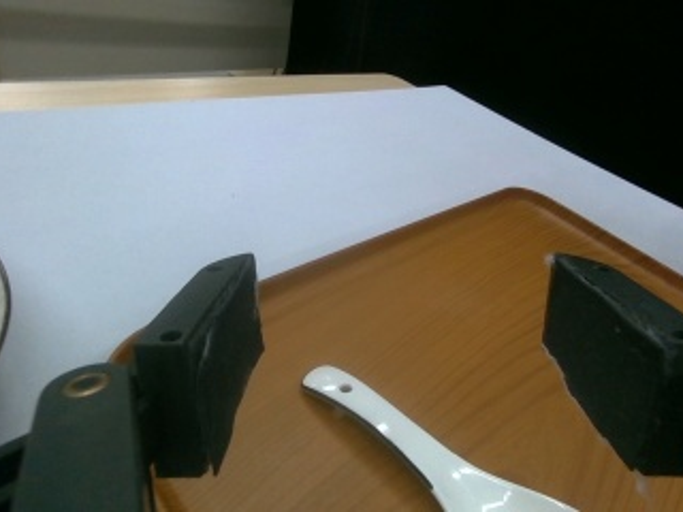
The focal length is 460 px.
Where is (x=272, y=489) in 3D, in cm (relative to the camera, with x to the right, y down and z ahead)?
(-2.4, 8.2, 16.3)

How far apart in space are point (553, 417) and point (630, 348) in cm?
16.9

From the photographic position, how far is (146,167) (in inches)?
12.24

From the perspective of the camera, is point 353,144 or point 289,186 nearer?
point 289,186

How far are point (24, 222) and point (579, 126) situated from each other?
1219 mm

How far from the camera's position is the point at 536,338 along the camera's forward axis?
263 millimetres

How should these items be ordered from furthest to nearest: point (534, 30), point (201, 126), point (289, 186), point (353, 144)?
point (534, 30) > point (353, 144) > point (201, 126) > point (289, 186)

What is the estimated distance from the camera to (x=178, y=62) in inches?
60.22

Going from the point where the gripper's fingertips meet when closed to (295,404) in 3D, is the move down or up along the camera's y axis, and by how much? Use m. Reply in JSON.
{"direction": "down", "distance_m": 0.054}

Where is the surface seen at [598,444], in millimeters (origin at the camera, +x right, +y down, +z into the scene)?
(121, 89, 211)

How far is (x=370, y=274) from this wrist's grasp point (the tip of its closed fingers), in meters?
0.16

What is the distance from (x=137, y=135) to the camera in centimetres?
33.9

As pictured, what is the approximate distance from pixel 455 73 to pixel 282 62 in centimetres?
78.6

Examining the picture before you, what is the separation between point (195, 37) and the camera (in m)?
1.52

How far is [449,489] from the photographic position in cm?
16.9

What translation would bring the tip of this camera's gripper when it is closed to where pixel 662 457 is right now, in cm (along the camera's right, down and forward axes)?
(3.5, 2.4, -4.4)

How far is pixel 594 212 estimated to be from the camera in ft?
1.45

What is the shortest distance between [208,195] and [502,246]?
0.21 m

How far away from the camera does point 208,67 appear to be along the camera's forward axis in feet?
5.30

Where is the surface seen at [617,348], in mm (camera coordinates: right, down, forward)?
(46, 15, 75)

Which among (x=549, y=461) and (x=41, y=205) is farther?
(x=41, y=205)

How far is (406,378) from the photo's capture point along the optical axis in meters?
0.22

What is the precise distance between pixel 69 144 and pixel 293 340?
0.21m

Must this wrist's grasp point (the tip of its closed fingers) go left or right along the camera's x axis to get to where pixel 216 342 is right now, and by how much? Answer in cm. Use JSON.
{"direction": "left", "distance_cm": 3.3}

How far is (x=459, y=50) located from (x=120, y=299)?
4.401 ft

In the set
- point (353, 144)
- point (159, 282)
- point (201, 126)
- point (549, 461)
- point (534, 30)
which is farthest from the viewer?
point (534, 30)
